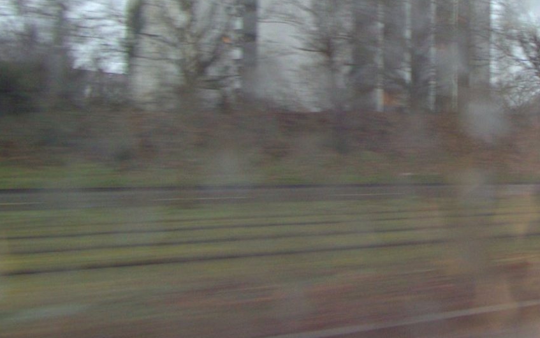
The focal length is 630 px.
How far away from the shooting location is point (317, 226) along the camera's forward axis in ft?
34.9

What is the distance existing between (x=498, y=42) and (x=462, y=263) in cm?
1416

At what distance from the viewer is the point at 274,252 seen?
8.17 meters

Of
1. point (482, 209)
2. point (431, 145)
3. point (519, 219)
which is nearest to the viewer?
point (519, 219)

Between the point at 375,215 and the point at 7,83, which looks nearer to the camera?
the point at 375,215

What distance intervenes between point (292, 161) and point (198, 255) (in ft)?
63.5

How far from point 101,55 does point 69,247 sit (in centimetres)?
2788

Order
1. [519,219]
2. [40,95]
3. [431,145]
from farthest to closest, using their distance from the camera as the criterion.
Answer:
[431,145]
[40,95]
[519,219]

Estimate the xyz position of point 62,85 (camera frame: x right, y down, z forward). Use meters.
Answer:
(-9.55, -3.78, 30.76)

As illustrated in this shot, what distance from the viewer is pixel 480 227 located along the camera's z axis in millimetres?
10196

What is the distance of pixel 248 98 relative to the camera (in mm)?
35318

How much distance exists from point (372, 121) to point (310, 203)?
18123 mm

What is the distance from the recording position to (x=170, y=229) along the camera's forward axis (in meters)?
10.3

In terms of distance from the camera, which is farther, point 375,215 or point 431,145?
point 431,145

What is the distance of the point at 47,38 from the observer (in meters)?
24.7

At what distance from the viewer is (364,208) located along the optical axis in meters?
13.9

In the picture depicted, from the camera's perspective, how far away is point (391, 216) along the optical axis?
12110 millimetres

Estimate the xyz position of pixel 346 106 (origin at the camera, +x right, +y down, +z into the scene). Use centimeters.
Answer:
(418, -326, 3368)

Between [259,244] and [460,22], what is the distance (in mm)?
4003

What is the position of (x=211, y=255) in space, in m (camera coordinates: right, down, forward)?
(-0.71, 1.03, 8.01)

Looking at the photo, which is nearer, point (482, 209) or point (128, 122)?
point (482, 209)

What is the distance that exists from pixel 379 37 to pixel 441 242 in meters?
19.4

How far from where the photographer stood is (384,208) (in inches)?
536
